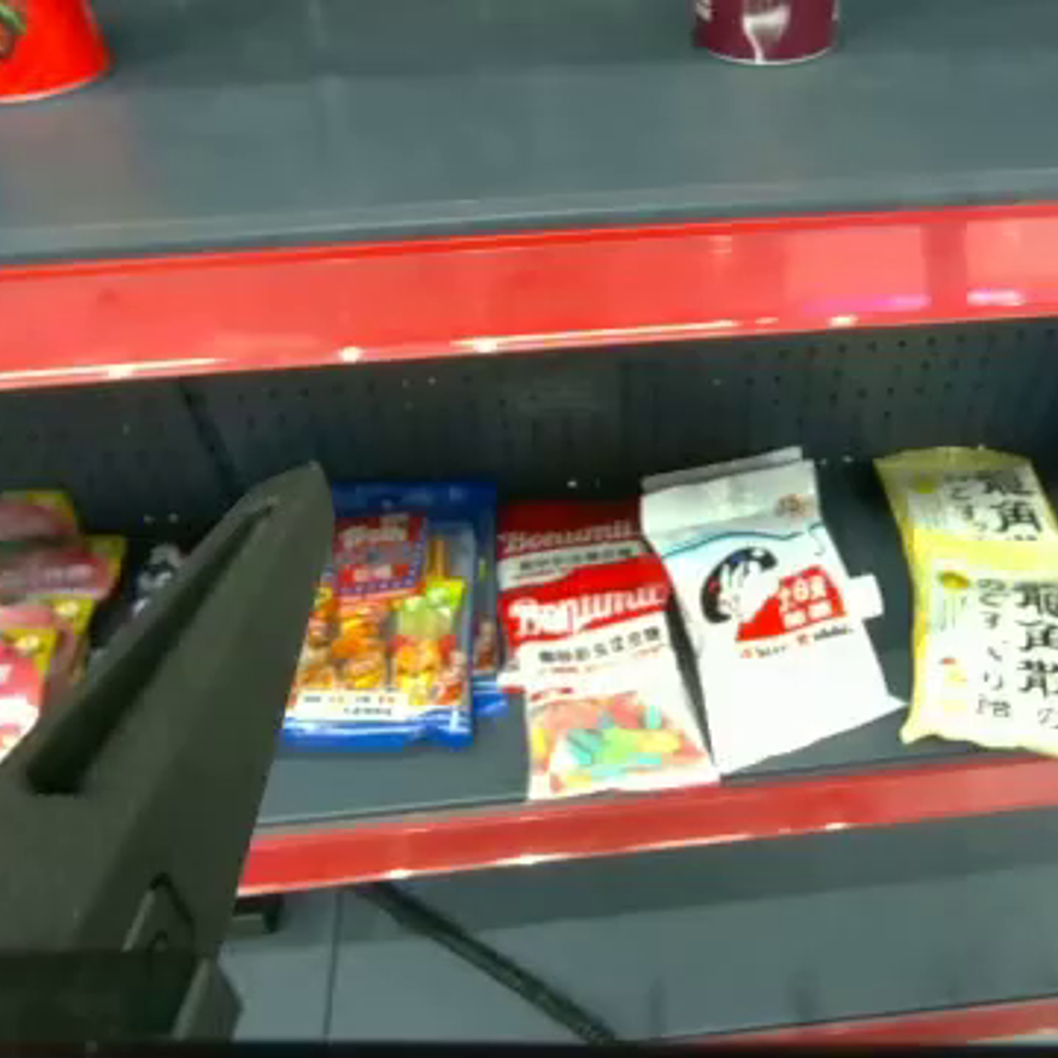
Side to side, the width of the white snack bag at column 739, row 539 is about 5 in.
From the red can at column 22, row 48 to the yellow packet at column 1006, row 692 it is 26 in.
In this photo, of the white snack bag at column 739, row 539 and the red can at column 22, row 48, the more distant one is the white snack bag.
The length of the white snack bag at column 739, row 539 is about 8 in.
